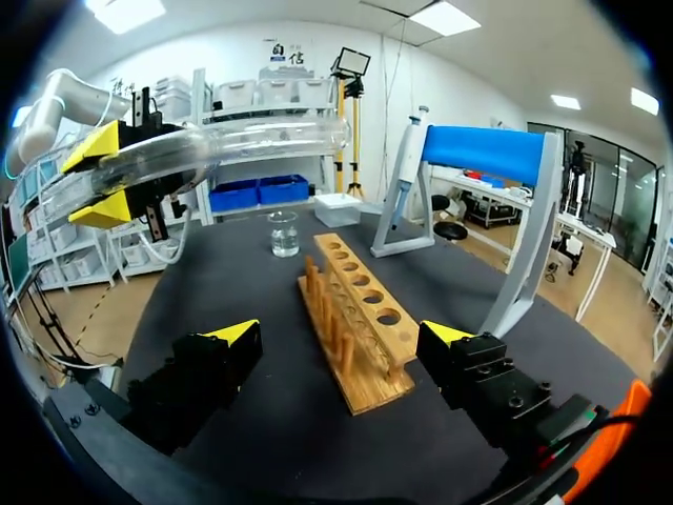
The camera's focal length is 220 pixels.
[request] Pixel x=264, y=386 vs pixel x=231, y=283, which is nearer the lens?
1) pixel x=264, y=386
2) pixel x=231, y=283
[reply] 1
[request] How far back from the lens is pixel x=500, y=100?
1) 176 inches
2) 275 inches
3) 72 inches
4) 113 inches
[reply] 4
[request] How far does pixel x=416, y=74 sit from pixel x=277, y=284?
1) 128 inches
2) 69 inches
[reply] 1
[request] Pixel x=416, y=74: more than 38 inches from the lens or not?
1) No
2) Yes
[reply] 2
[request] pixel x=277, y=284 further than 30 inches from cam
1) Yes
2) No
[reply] 2
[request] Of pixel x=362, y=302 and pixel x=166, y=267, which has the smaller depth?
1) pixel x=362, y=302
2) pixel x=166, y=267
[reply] 1
